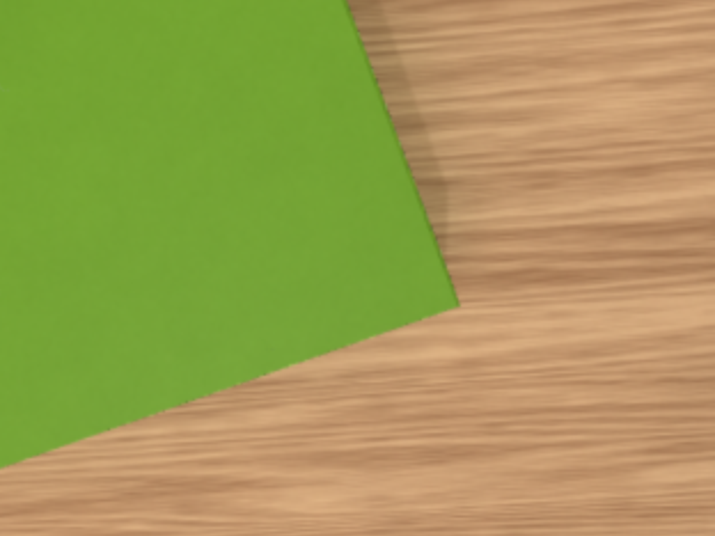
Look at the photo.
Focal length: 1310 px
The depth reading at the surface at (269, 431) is 367 millimetres.
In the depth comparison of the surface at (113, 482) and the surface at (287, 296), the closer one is the surface at (287, 296).
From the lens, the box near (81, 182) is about 295 millimetres away.
